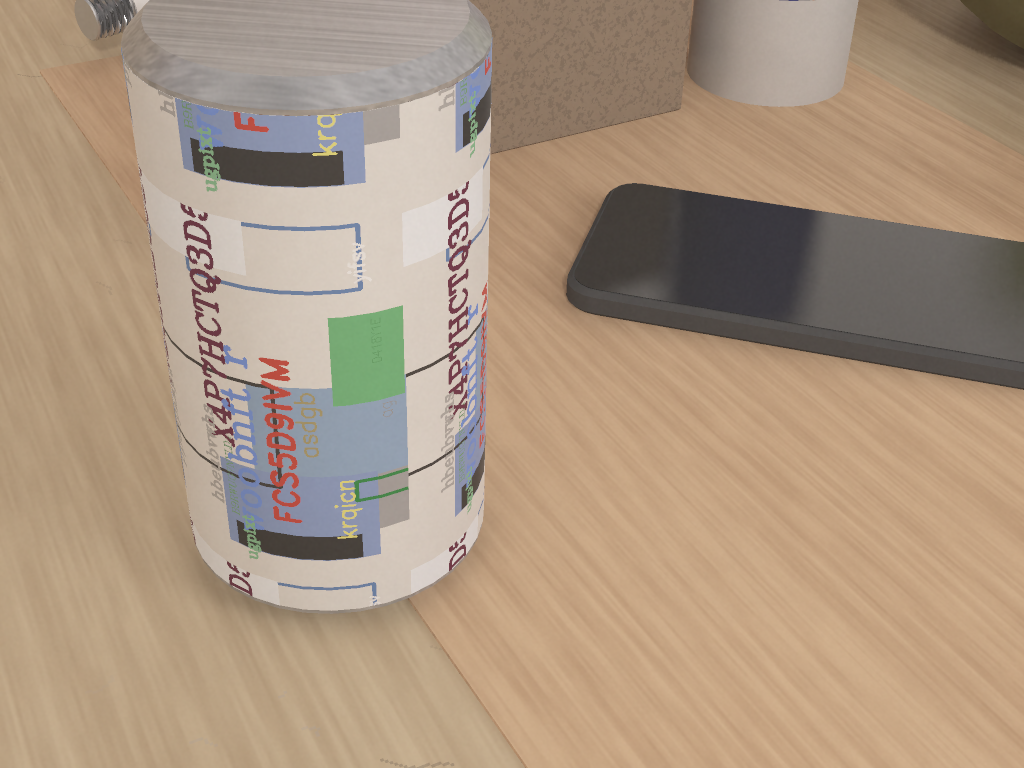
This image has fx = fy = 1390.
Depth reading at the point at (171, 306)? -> 26.1 cm
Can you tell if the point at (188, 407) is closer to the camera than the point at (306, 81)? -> No
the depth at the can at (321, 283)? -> 24.3 cm
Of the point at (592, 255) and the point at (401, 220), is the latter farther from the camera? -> No
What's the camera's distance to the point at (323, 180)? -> 23.2 cm
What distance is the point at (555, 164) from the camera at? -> 46.8 cm
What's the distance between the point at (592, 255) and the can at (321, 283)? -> 17.1 cm
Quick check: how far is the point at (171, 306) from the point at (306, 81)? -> 5.9 cm
